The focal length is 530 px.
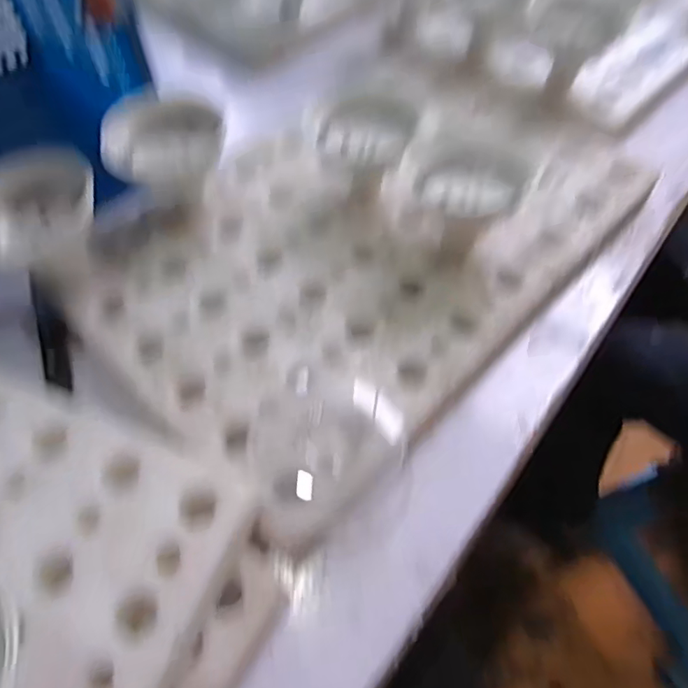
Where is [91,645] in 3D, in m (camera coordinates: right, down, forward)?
(-0.143, 0.170, 0.297)

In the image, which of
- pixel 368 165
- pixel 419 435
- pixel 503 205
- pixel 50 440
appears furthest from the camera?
pixel 368 165

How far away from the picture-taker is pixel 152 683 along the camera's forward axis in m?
0.291

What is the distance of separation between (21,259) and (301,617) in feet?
1.227

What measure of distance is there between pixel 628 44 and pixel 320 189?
48.5cm

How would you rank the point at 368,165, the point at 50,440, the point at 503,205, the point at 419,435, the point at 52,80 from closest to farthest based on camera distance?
the point at 50,440 < the point at 419,435 < the point at 503,205 < the point at 368,165 < the point at 52,80

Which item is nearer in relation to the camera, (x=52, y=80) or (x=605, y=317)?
(x=605, y=317)

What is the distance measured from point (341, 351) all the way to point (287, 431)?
0.086m

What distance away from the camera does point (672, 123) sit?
72.0cm

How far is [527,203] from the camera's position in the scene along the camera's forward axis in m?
0.533

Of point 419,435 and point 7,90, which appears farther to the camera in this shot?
point 7,90

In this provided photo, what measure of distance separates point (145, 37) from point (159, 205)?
34.7 centimetres

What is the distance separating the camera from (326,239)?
51.9cm

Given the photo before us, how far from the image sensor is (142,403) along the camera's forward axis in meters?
0.422

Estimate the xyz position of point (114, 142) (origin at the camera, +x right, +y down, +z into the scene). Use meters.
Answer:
(-0.210, -0.184, 0.480)

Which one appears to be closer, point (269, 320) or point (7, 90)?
point (269, 320)

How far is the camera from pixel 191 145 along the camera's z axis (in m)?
0.498

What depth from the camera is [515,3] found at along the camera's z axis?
0.660m

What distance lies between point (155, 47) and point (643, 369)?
78.0 cm

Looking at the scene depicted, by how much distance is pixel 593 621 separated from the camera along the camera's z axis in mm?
1011

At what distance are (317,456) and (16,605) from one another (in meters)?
0.198

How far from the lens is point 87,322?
1.536ft

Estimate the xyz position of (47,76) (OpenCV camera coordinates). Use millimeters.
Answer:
(-388, -350, 688)
